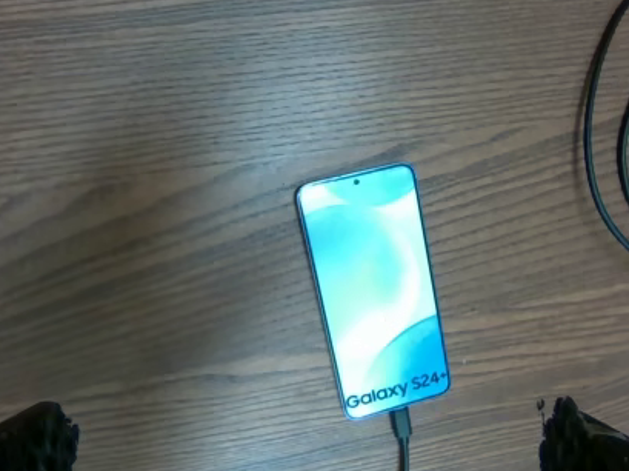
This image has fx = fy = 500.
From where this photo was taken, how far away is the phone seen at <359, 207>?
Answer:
about 30.6 cm
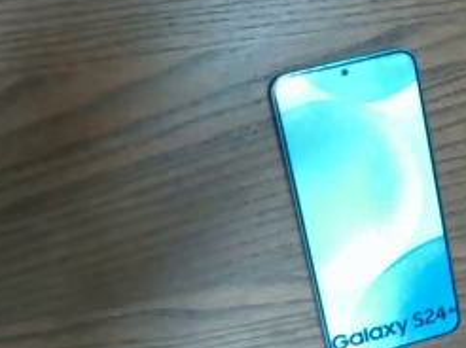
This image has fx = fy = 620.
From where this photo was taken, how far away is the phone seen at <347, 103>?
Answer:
about 30.5 cm
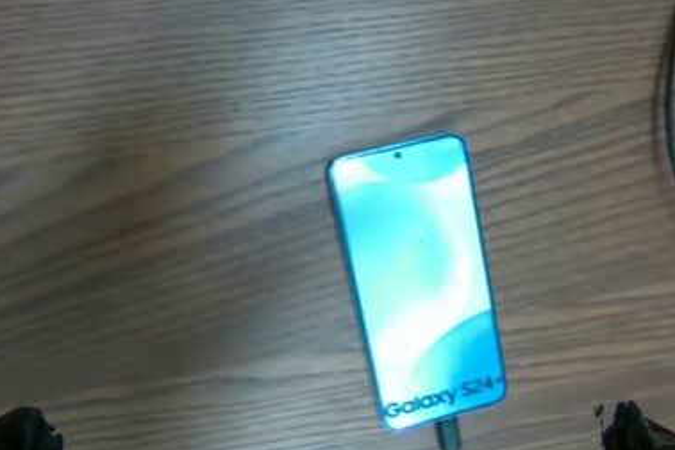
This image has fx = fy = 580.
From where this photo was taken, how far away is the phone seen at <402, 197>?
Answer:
about 30.7 cm
